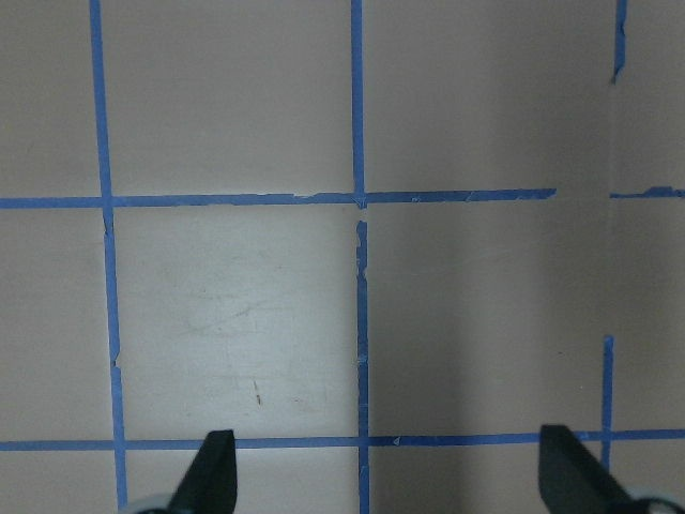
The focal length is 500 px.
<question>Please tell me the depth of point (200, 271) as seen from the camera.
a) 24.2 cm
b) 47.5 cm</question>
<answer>b) 47.5 cm</answer>
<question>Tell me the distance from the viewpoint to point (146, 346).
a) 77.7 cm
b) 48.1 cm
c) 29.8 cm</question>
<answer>b) 48.1 cm</answer>
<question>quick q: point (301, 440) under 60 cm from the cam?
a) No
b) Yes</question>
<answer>b) Yes</answer>
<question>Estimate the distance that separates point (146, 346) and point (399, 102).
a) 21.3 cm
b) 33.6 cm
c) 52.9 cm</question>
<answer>b) 33.6 cm</answer>
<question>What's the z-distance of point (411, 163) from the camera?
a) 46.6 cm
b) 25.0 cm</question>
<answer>a) 46.6 cm</answer>
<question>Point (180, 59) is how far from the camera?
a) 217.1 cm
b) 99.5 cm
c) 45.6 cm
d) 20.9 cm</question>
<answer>c) 45.6 cm</answer>
